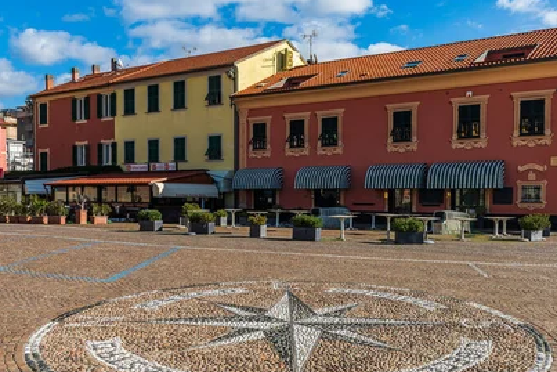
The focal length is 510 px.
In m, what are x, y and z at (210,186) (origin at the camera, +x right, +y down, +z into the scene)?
(-3.92, 0.02, 30.11)

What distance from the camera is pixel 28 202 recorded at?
30140mm

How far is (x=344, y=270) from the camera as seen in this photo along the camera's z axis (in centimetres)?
1142

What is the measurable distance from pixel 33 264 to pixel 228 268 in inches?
184

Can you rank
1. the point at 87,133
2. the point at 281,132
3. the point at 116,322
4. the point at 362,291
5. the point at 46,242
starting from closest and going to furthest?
the point at 116,322 → the point at 362,291 → the point at 46,242 → the point at 281,132 → the point at 87,133

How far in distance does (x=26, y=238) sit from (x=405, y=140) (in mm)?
17451

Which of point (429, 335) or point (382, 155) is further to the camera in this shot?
point (382, 155)

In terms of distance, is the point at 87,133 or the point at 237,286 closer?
the point at 237,286

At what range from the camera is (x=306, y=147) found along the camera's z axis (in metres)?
28.6

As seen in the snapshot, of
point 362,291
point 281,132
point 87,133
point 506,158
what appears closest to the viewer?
point 362,291

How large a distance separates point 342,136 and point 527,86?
367 inches

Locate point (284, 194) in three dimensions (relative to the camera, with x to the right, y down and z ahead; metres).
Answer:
(0.33, 0.48, 28.99)

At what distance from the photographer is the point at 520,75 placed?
75.0 feet

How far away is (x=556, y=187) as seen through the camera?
71.9 feet

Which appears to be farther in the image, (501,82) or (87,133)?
(87,133)

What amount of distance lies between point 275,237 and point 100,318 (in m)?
12.9

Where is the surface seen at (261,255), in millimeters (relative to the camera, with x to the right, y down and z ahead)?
(-451, 1914, 14069)

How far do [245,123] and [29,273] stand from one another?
68.7ft

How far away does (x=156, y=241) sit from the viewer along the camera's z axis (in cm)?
1795

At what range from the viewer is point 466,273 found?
1088cm

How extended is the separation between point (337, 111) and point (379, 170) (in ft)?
13.9

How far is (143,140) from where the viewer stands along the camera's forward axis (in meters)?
34.7

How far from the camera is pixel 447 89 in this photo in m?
24.8
